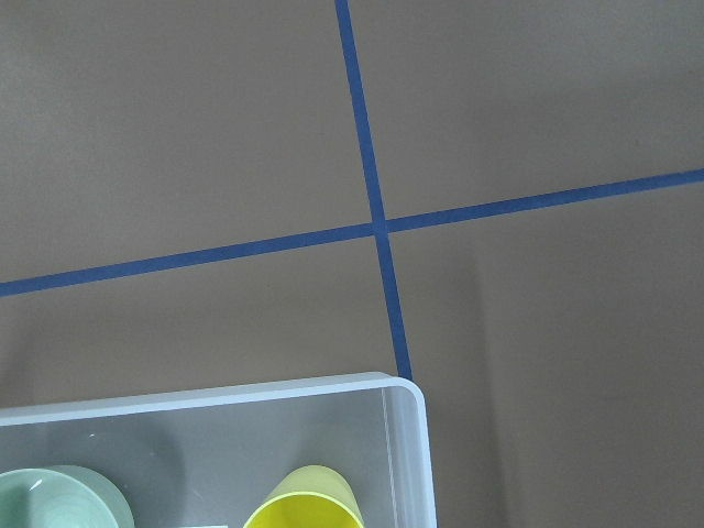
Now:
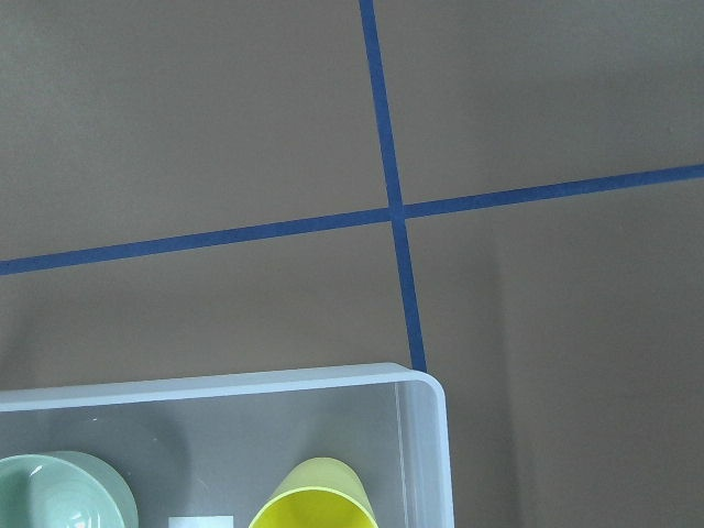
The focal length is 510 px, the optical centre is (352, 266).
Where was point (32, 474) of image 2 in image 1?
[32, 488]
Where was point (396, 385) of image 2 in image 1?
[383, 392]
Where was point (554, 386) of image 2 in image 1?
[536, 390]
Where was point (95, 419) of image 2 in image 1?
[92, 433]
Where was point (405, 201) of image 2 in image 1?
[387, 216]
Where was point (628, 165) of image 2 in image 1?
[599, 177]
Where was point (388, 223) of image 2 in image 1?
[372, 238]
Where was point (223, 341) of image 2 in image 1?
[216, 355]
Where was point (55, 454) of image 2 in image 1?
[54, 468]
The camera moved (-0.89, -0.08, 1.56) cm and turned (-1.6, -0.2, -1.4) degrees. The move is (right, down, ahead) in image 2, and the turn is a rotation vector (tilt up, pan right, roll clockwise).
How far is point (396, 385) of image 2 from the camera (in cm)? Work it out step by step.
Same point in image 1: (383, 392)
Lens distortion: small
Without the rotation = (383, 392) rotated by (1.6, 0.2, 1.4) degrees = (382, 378)
Disparity in x = 382 - 396 = -14 px
Pixels from centre = 382 - 352 = 30 px
Depth = (focal length · move right - pixels from centre · move ahead) / disparity = (510 · (-0.89) - 30 · 1.56) / (-14) = (-453.9 - 46.8) / (-14) = -500.7 / (-14) = 35.8 cm
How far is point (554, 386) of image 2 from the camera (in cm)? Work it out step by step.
Same point in image 1: (536, 390)
Lens distortion: small
Without the rotation = (536, 390) rotated by (1.6, 0.2, 1.4) degrees = (534, 380)
Disparity in x = 534 - 554 = -20 px
Pixels from centre = 534 - 352 = 182 px
Depth = (focal length · move right - pixels from centre · move ahead) / disparity = (510 · (-0.89) - 182 · 1.56) / (-20) = (-453.9 - 283.92) / (-20) = -737.82 / (-20) = 36.9 cm
